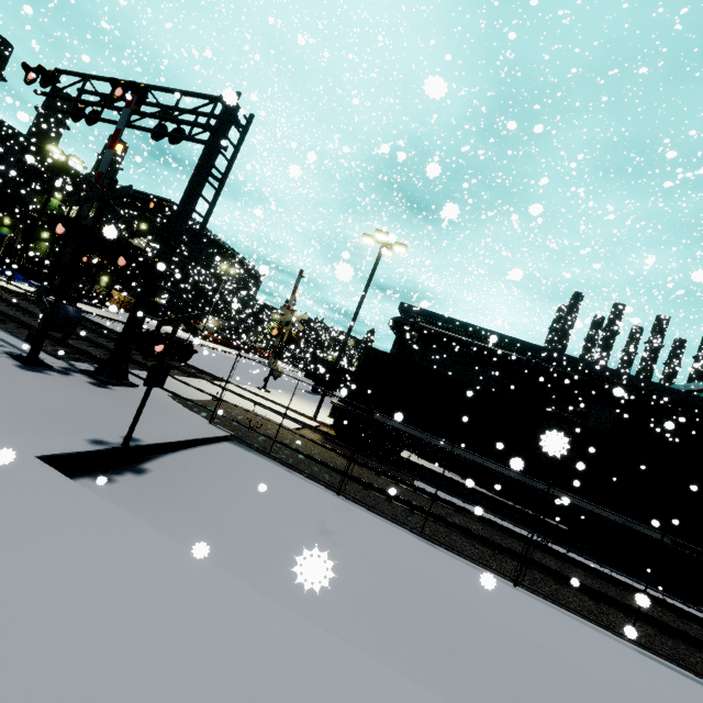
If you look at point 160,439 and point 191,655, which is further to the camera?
point 160,439

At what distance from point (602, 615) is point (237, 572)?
299 inches

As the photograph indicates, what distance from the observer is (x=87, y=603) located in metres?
2.97

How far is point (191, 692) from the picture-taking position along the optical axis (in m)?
2.59

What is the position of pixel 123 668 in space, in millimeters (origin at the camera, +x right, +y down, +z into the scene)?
(-1669, 2321, 2574)

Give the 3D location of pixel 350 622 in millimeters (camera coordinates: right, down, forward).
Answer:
(-7, 3587, 4656)

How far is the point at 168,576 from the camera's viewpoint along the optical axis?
143 inches

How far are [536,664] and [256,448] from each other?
6893mm

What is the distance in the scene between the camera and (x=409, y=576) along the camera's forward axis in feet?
19.7

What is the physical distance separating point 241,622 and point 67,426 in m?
4.88

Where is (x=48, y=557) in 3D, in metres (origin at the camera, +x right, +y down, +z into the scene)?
(-2.81, 1.91, 3.26)

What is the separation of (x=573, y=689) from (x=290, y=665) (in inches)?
173

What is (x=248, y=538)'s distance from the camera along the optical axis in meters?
5.57

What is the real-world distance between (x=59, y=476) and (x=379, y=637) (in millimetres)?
4677

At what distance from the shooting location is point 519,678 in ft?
15.7

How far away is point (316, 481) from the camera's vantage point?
8.63 meters

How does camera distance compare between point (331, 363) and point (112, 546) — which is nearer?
point (112, 546)

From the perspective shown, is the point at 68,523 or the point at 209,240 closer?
the point at 68,523

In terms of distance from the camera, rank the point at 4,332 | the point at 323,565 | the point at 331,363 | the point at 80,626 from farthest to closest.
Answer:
1. the point at 331,363
2. the point at 4,332
3. the point at 80,626
4. the point at 323,565

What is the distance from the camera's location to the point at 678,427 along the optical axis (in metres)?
26.0

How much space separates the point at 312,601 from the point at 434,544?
12.7 feet

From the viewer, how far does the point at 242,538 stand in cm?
552

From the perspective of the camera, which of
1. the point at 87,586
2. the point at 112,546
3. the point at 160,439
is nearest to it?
the point at 87,586
